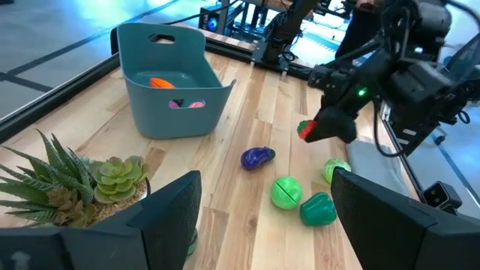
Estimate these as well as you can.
Q: If the purple eggplant toy at (x=259, y=154) were set centered on the teal tupperware bin at (x=172, y=62), would some of the teal tupperware bin at (x=172, y=62) still show around it when seen from above?
A: yes
Q: Set down on a tray, which would leave less free space on it, the teal tupperware bin at (x=172, y=62) or the round lime-green toy at (x=286, y=192)?
A: the teal tupperware bin
Q: If the wrist turned the camera toward the dark green toy pepper at (x=317, y=208), would it be turning right or left?
A: right
